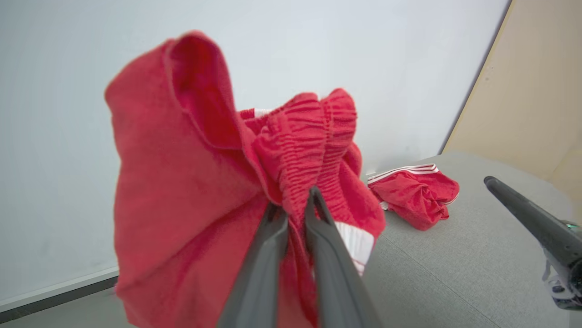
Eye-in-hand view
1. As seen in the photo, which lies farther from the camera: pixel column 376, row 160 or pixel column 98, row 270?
Pixel column 376, row 160.
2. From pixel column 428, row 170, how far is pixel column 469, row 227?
Around 16.0 cm.
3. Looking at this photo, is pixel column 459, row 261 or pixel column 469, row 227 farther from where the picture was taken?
Pixel column 469, row 227.
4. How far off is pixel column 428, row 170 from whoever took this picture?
Around 52.2 cm.
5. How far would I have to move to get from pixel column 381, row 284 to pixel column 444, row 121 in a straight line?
Around 132.9 cm.
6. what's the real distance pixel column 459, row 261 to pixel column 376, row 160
Around 74.8 cm.
